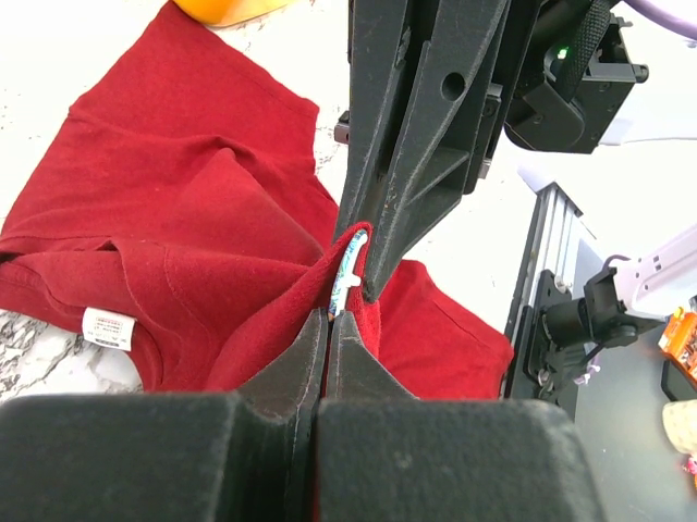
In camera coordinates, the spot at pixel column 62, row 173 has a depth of 31.8 cm.
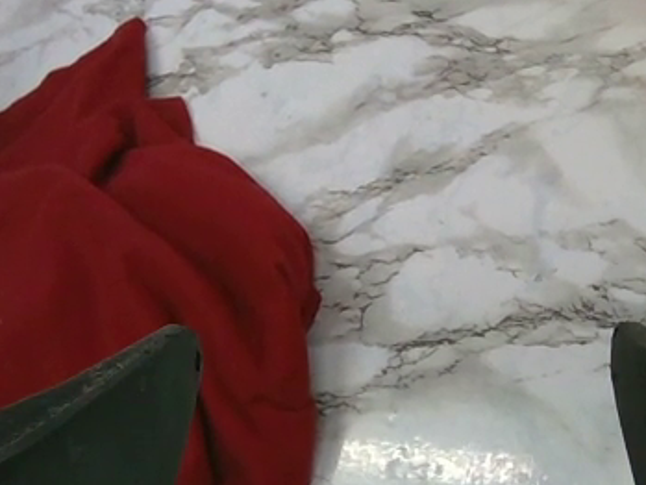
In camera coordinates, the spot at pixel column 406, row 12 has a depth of 43.4 cm.
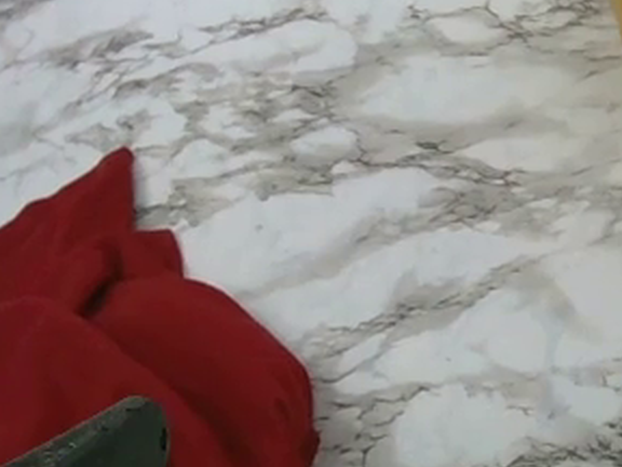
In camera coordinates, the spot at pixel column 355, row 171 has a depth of 49.8 cm.
